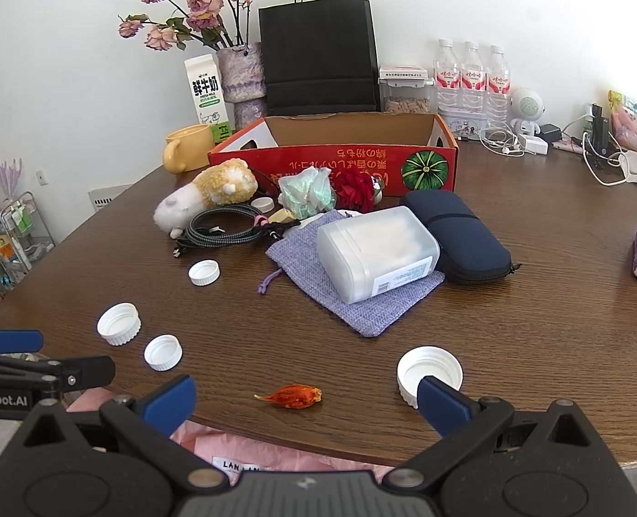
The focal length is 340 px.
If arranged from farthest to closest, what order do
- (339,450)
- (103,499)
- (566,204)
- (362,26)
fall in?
(362,26) > (566,204) > (339,450) > (103,499)

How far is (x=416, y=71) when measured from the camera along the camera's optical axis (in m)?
0.592

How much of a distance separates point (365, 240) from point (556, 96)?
77.4 centimetres

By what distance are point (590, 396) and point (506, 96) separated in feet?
2.323

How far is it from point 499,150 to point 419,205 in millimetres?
404

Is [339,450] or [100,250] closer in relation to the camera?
[339,450]

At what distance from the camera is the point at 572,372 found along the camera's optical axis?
0.613 ft

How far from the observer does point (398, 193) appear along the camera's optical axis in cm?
42.1

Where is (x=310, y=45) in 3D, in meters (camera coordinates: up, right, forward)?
(0.480, -0.013, 0.653)

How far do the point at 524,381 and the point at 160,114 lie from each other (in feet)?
3.770

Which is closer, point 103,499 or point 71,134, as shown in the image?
point 103,499

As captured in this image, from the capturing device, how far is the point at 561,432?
0.212ft

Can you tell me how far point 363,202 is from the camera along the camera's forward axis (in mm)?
371

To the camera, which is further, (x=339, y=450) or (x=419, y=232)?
(x=419, y=232)

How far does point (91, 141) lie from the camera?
1.076 m

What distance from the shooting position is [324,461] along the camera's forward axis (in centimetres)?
17.4

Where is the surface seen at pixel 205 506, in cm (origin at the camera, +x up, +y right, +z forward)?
(-3.9, -1.8, 4.2)

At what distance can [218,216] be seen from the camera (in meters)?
0.426

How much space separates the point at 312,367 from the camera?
0.733ft

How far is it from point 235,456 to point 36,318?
317 mm

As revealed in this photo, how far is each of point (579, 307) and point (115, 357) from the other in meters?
0.410

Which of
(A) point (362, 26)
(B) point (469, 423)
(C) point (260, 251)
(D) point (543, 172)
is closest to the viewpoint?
(B) point (469, 423)

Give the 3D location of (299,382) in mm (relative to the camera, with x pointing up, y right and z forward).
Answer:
(-81, -13, 214)
